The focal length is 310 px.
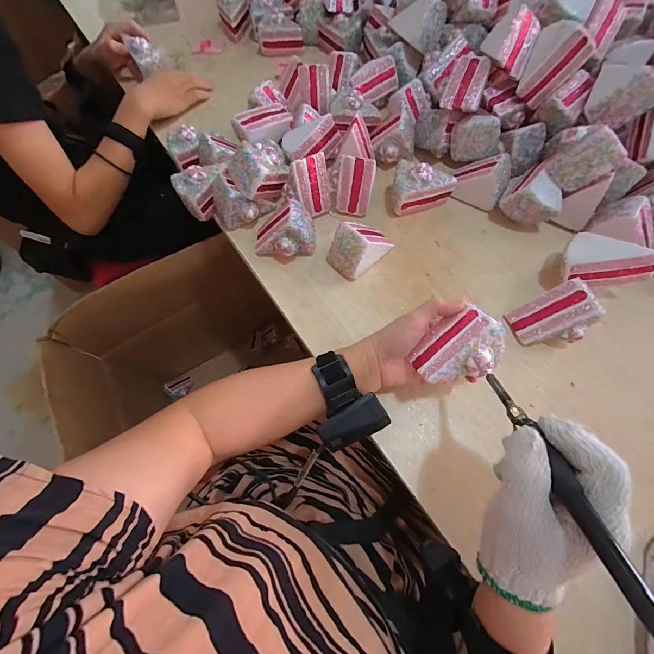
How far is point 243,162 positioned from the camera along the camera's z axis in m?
0.428

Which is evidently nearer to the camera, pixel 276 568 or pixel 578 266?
pixel 276 568

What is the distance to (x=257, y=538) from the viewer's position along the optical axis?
0.229 m

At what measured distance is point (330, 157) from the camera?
1.649 feet

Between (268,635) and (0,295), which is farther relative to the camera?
(0,295)

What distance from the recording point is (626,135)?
0.455m

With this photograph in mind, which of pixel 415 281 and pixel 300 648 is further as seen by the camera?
pixel 415 281

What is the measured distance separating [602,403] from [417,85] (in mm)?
537

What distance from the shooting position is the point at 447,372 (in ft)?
1.011

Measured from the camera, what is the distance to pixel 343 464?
0.498m

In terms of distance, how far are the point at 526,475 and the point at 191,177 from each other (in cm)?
52.0

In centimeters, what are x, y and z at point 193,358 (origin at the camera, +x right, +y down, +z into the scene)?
(-49.1, 11.5, 114.6)

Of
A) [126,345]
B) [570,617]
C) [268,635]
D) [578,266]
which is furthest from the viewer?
[126,345]

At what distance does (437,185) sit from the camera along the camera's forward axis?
0.446 m

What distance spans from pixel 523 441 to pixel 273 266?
1.211ft

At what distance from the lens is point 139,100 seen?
1.728ft

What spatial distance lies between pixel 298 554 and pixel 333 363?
166 millimetres

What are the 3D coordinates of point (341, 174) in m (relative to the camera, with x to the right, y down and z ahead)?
(0.020, -0.216, 0.440)

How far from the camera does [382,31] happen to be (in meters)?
0.576

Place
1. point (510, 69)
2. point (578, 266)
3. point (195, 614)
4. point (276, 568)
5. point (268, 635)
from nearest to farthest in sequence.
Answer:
point (195, 614), point (268, 635), point (276, 568), point (578, 266), point (510, 69)

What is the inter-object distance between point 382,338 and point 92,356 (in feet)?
2.718

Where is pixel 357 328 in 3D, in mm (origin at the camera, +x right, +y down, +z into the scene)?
(42, 2, 421)

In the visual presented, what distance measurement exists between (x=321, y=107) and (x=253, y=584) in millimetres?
634
